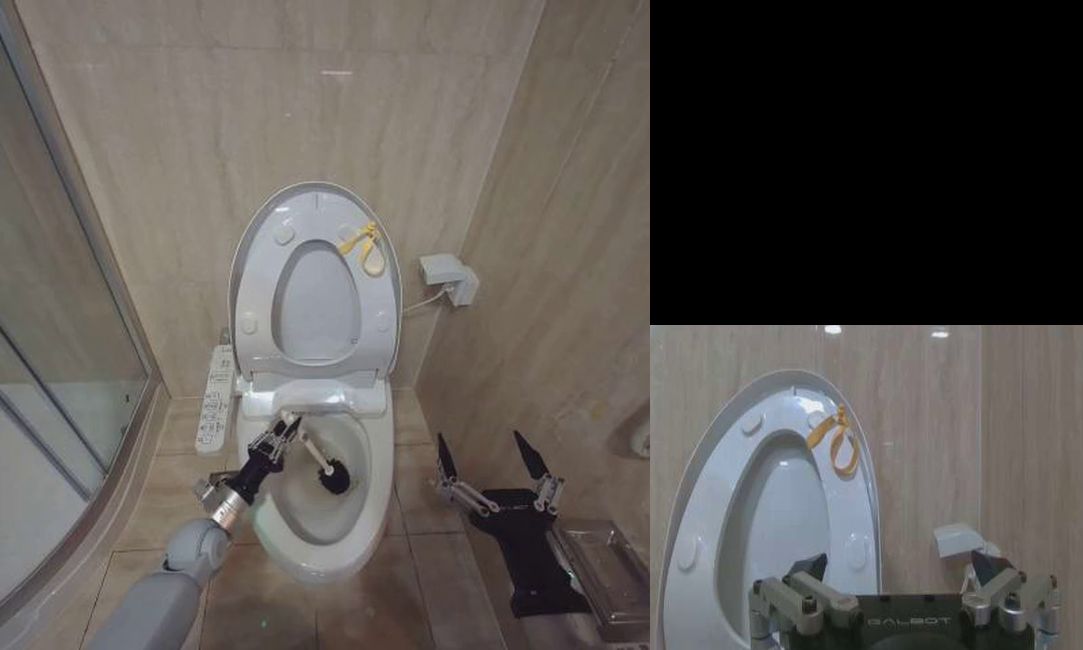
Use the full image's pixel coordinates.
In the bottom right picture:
lens-to-spot at (1016,420) distance:
61.2 centimeters.
the lid @ (779,512)–the spot at (1016,420) distance:
51.2 centimeters.
the lid @ (779,512) depth from viewpoint:
62.1 centimeters.
which farther the spot at (968,326) vs the spot at (827,477):
The spot at (968,326).
the spot at (1011,411) to the spot at (827,477) dist:
41.2 centimeters.
camera-to-spot at (852,332) distance:
86.5 centimeters.
